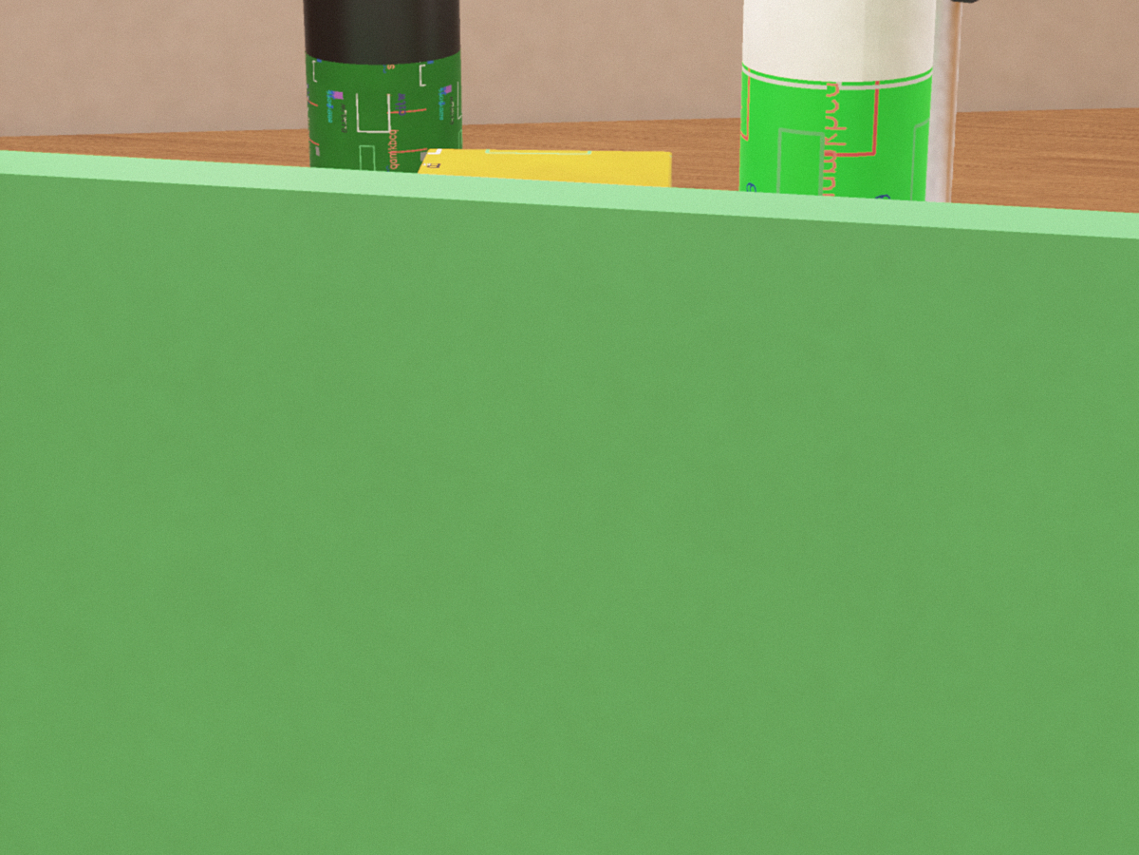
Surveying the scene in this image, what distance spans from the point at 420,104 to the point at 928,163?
0.295 metres

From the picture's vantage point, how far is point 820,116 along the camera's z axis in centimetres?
103.5

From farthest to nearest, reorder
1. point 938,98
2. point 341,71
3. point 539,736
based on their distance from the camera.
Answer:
point 938,98
point 341,71
point 539,736

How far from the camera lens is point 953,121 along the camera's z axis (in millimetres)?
1236

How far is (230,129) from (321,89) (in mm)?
3421

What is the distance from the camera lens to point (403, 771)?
1.786ft

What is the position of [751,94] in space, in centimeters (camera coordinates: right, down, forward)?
(8.4, -15.3, 105.8)

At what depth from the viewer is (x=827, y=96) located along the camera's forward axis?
3.383 feet

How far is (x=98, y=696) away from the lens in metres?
0.557

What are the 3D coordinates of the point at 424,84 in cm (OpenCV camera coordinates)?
(-6.9, -16.4, 109.9)

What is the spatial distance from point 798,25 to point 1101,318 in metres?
0.577

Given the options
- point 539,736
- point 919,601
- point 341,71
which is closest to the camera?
point 919,601

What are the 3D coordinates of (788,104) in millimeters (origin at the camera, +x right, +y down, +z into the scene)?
(99, -146, 1040)

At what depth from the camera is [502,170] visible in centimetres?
88.1

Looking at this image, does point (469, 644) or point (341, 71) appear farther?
point (341, 71)

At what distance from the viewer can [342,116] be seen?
43.39 inches

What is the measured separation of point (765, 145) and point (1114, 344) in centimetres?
59.5

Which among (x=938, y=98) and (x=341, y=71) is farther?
(x=938, y=98)

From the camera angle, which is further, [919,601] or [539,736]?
[539,736]

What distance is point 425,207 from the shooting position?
19.46 inches

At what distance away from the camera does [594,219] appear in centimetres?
48.7

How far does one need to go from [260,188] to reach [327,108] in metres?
0.615

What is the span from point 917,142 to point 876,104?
3.4 cm
